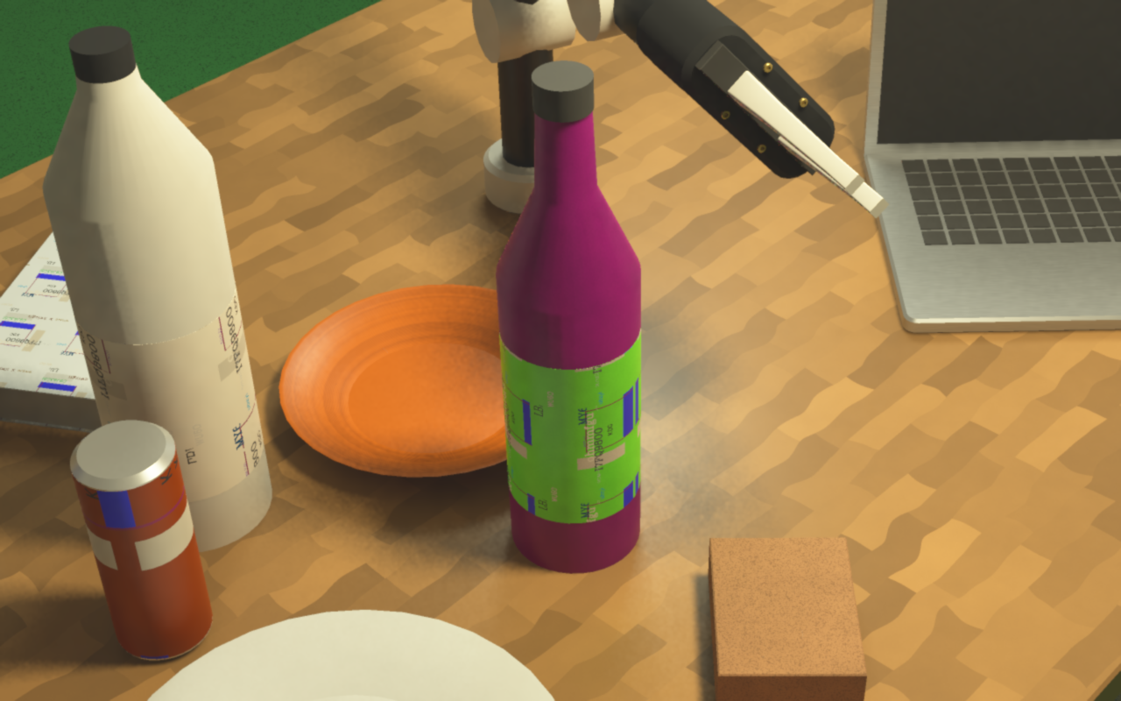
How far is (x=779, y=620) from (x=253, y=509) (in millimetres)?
318

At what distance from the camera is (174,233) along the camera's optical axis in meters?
0.874

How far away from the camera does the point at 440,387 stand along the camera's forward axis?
1.109m

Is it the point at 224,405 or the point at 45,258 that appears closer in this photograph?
the point at 224,405

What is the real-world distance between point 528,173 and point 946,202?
0.304m

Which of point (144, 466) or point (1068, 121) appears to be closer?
point (144, 466)

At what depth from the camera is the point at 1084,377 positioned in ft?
3.630

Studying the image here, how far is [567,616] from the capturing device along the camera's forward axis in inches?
37.61

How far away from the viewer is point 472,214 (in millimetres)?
1274

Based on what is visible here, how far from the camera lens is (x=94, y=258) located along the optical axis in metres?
0.875

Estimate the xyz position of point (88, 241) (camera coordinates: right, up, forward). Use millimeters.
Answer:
(-239, 55, 869)

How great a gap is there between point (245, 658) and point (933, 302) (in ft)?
1.703

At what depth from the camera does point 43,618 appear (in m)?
0.965

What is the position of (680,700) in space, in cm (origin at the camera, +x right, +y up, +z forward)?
(6.4, -18.5, 90.6)

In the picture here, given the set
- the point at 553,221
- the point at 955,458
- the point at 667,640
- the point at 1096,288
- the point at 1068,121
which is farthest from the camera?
the point at 1068,121

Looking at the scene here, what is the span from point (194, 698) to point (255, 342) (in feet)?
1.052

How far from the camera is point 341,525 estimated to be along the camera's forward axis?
1017 millimetres
